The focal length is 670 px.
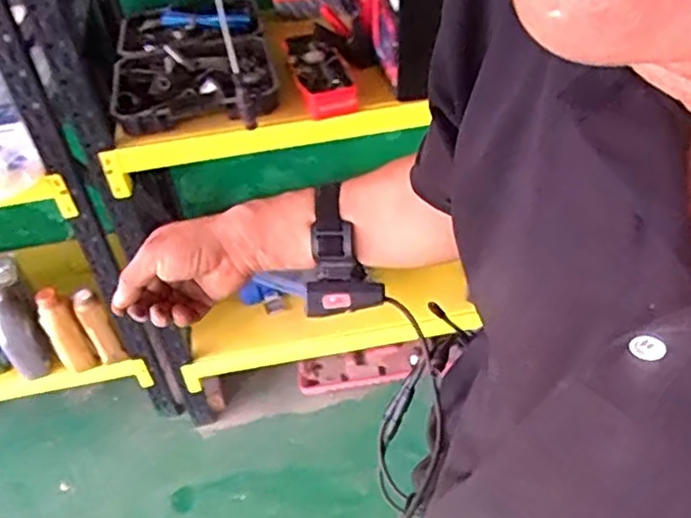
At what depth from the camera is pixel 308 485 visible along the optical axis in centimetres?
151.4

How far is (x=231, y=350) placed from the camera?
1571 millimetres

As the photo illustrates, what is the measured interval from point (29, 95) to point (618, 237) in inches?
42.96

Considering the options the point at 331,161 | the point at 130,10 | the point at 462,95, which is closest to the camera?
the point at 462,95

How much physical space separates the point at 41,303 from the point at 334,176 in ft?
2.929

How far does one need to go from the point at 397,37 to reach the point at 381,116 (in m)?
0.167

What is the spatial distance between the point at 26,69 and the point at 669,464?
3.516 feet

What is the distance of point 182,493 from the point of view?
1.551 metres

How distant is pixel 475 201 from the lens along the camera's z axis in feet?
1.132

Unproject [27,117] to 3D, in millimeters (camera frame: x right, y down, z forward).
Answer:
(-526, -234, 1106)

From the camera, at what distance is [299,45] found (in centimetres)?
124.0

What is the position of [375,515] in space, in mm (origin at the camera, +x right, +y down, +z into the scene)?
(64, 542, 1409)

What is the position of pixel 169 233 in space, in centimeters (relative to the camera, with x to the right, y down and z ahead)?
(-14.7, -2.1, 55.9)

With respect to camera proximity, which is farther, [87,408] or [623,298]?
[87,408]

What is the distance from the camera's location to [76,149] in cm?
112.9

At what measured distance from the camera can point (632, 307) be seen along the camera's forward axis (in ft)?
0.765

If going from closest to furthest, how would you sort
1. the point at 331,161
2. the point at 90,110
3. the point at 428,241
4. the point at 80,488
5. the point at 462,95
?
the point at 462,95, the point at 428,241, the point at 90,110, the point at 80,488, the point at 331,161

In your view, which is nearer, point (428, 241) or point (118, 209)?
point (428, 241)

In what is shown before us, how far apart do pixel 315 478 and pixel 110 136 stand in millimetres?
870

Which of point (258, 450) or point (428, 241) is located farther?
point (258, 450)

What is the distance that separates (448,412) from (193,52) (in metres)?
0.947

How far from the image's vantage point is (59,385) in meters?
1.576

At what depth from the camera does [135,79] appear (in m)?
1.222
